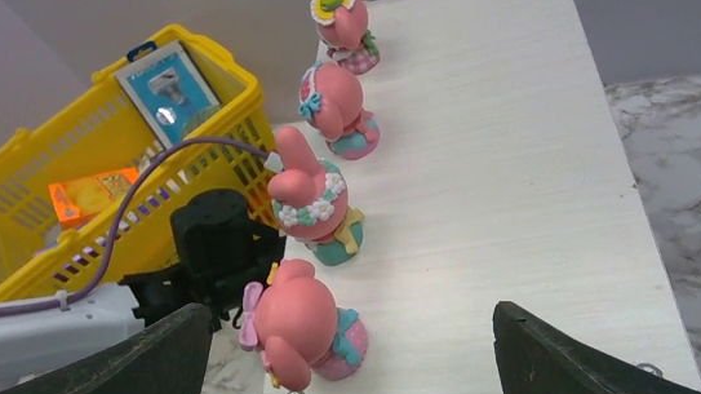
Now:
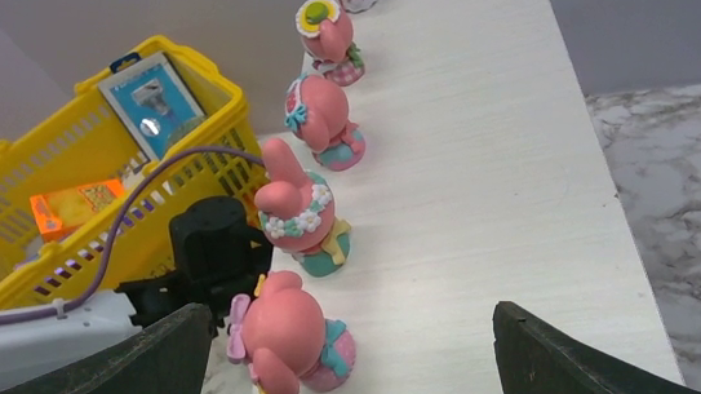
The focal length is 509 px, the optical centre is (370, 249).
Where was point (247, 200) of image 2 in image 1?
[260, 189]
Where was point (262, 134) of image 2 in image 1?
[276, 123]
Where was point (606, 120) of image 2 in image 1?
[625, 110]
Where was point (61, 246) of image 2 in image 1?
[78, 233]
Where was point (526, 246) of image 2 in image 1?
[540, 236]
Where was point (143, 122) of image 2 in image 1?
[159, 110]
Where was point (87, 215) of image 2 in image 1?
[104, 203]
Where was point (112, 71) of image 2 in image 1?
[129, 60]
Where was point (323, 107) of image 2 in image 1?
[337, 96]
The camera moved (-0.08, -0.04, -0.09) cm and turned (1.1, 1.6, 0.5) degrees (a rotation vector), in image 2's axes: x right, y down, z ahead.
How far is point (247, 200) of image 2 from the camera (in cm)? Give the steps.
Match in image 1: (260, 189)
Lens distortion: small
Corrected for the turn = (260, 189) rotated by (-1.1, -1.6, -0.5) degrees = (245, 200)
Shift in x = 245 - 247 = -2 px, too small to triangulate
Depth by eye ≈ 74.3 cm
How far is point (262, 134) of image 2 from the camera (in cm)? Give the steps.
Match in image 1: (276, 123)
Lens distortion: small
Corrected for the turn = (276, 123) rotated by (-1.1, -1.6, -0.5) degrees = (261, 134)
Shift in x = 261 - 262 = -1 px, too small to triangulate
Depth by eye ≈ 99.2 cm
